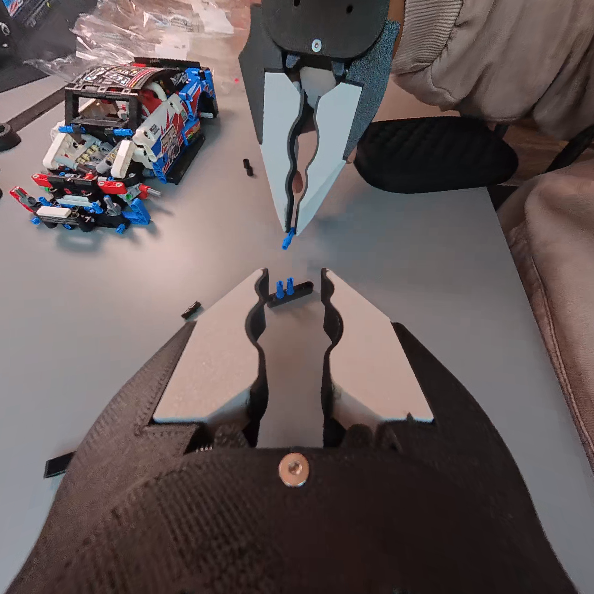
<question>Estimate the camera's range to the spot at column 417, row 29. Give it in millimetres. Reply in plain English.</question>
<answer>Roughly 187mm.</answer>
<question>Along the viewing direction, how far away is the spot at column 412, row 229? Give it in millimetres. Reply in plain English.</question>
<answer>I'd estimate 247mm.</answer>
<question>what is distance of the spot at column 352, row 366 to the camera
Give it in millimetres. Reply in plain English.</question>
<answer>Roughly 77mm from the viewpoint.</answer>
<question>Which of these two is further from the camera: the spot at column 447, row 269, the spot at column 261, row 114? Reply in plain English.</question>
<answer>The spot at column 447, row 269 lies farther out.</answer>
<question>Can you tell me which is farther away, the spot at column 138, row 89 or the spot at column 300, row 71? Reply in plain English.</question>
<answer>It would be the spot at column 138, row 89.</answer>
<question>How distant is the spot at column 300, row 71 from the spot at column 412, row 229? Give it in millimetres. Reply in plain English.</question>
<answer>About 159mm.</answer>
<question>If you stretched a string from the spot at column 447, row 269 straight to the spot at column 352, row 366, how long would it be? Give it in millimetres. Reply in plain English.</question>
<answer>Roughly 189mm.</answer>
